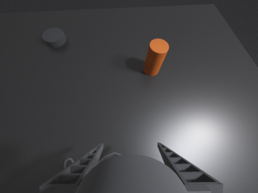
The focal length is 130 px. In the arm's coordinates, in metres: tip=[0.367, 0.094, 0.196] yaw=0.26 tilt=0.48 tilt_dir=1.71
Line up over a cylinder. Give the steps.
Cylinder: at (155, 56)
Going straight down, the gripper lands at: (126, 148)
Offset right in the picture ≈ 0.058 m
Offset up in the picture ≈ 0.177 m
Picture right, in the arm's axes = (cos(yaw), sin(yaw)) = (cos(0.26), sin(0.26)) = (0.966, 0.257)
Picture up, in the arm's axes = (-sin(yaw), cos(yaw)) = (-0.257, 0.966)
Move = offset right × picture right + offset up × picture up = 0.058 × (0.966, 0.257) + 0.177 × (-0.257, 0.966) = (0.011, 0.186) m
New position = tip + move = (0.367, 0.094) + (0.011, 0.186) = (0.378, 0.280) m
Distance to move = √(0.011² + 0.186²) = 0.186 m
Already lined up (within 0.02 m)? 0.186 ≥ 0.02, so no
